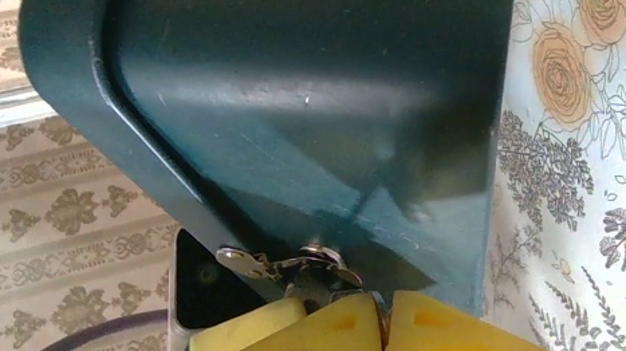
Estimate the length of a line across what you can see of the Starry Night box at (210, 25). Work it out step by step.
Actual span ~ 7.3 cm
Edges: (22, 5), (506, 58)
Span in pixels = sqrt((506 - 22)**2 + (58 - 5)**2) = 487 px
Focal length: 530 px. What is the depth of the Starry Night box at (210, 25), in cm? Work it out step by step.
Depth = focal length * actual span / span in pixels = 530 * 7.3 / 487 = 7.9 cm
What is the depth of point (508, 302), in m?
0.32
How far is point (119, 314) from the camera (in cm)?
69.8
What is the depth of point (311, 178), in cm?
9.5
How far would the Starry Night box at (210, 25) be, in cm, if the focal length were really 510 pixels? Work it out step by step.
Depth = focal length * actual span / span in pixels = 510 * 7.3 / 487 = 7.6 cm
